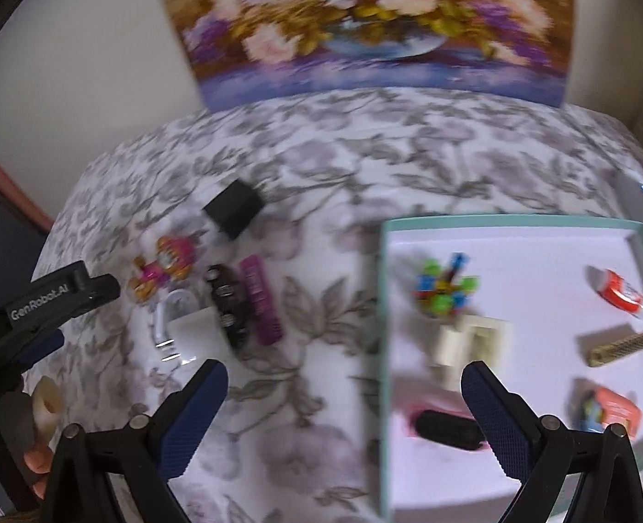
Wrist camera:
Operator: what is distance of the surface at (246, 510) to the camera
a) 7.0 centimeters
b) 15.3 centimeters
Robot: b
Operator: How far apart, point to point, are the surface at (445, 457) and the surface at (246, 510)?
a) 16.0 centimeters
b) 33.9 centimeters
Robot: a
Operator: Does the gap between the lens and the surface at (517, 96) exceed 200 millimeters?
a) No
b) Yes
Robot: b
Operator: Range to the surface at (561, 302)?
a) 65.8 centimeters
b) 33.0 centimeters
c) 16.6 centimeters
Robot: c
